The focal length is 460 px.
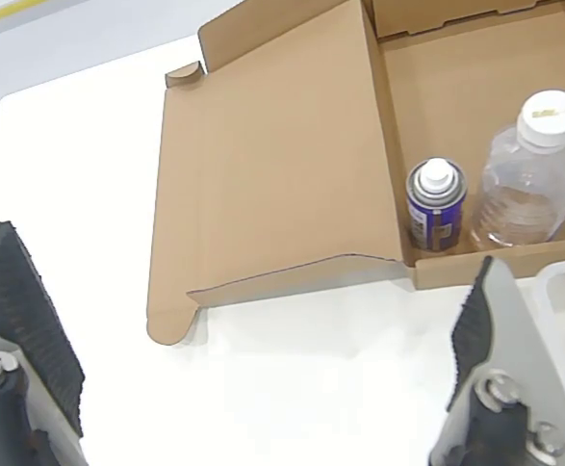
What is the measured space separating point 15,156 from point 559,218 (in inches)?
26.37

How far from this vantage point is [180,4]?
6.540ft

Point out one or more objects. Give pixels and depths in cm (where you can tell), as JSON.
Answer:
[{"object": "table", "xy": [281, 422], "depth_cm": 40.7}, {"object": "clear plastic bottle", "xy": [529, 182]}, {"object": "small spray can", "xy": [435, 202], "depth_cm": 35.1}]

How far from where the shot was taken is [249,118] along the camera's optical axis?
0.515 meters

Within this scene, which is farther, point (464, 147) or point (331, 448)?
point (464, 147)

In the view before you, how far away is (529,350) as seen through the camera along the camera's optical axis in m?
0.096

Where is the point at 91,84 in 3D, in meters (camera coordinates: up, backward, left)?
(0.215, -0.659, 0.276)

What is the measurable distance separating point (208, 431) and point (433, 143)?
0.357 m

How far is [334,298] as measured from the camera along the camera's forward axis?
437 millimetres

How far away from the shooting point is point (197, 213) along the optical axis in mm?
504

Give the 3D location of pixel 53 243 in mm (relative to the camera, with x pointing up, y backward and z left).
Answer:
(-13, -565, 287)

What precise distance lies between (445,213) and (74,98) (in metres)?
0.552

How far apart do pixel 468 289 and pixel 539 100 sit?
0.192 metres

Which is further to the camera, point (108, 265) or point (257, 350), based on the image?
point (108, 265)

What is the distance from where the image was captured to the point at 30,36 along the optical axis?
2.215 meters

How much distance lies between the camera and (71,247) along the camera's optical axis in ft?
1.814

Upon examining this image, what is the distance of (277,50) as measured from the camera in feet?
1.731

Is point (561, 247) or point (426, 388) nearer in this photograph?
point (561, 247)
